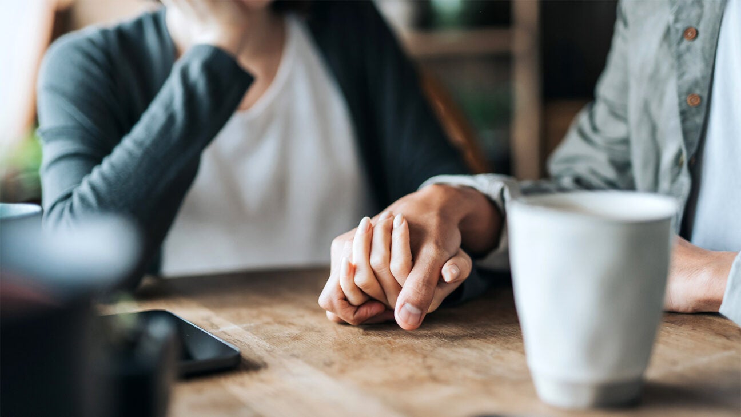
> Give me the width of the white ceramic mug, please.
8 centimetres
> depth from camera for the white t-shirt seen at 274,177
124 centimetres
> How long is it, the white ceramic mug?
12 centimetres
> The black smartphone and the white ceramic mug: which one is nearer to the camera?
The white ceramic mug
